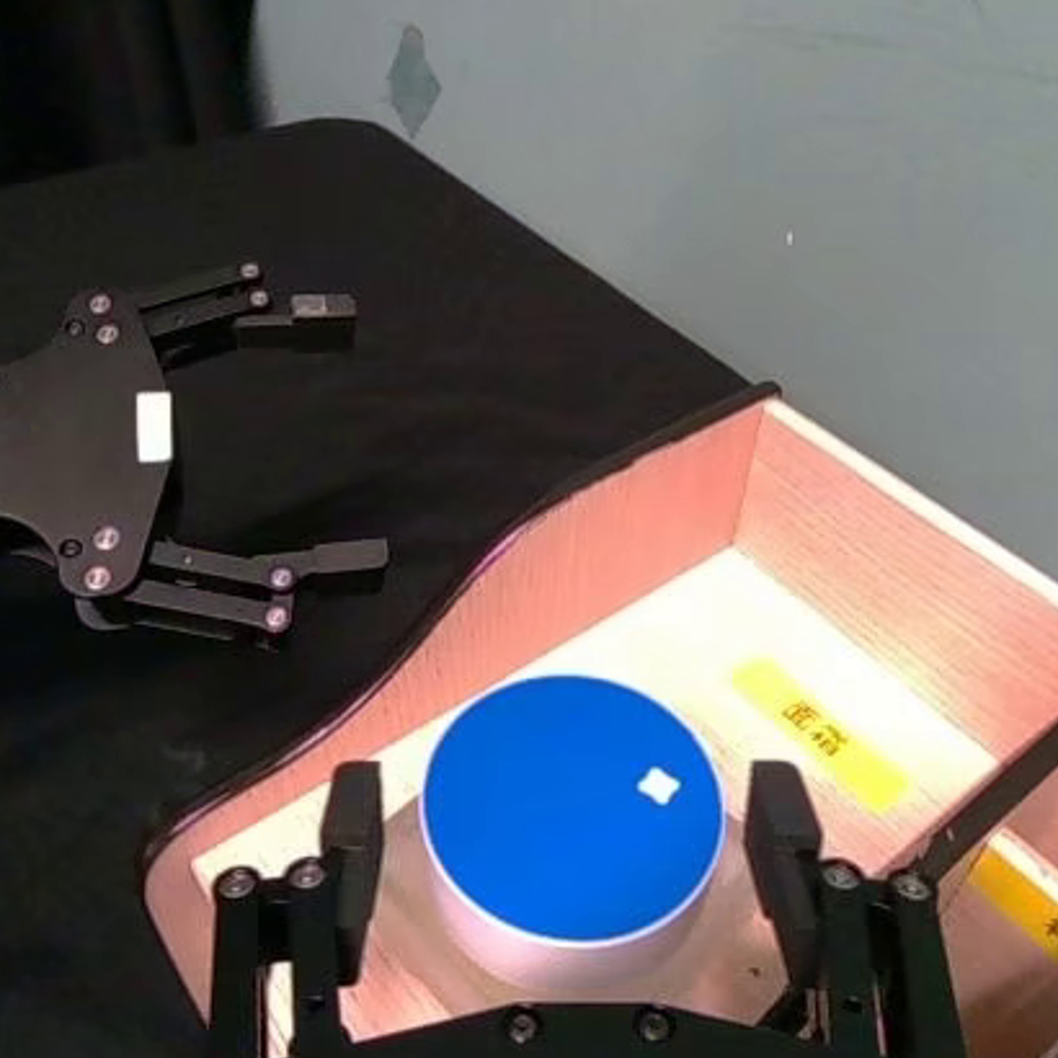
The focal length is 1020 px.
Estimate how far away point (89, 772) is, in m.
0.34
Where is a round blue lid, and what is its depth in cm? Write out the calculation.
Position in the image: (568, 793)
Endpoints: (424, 808), (721, 808)
Apparent span = 721 - 424 = 297 px
Real span: about 4.5 cm
Depth = focal length * real span / apparent span = 1020 * 4.5 / 297 = 15.5 cm
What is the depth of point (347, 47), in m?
0.76
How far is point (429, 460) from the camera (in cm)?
46.7
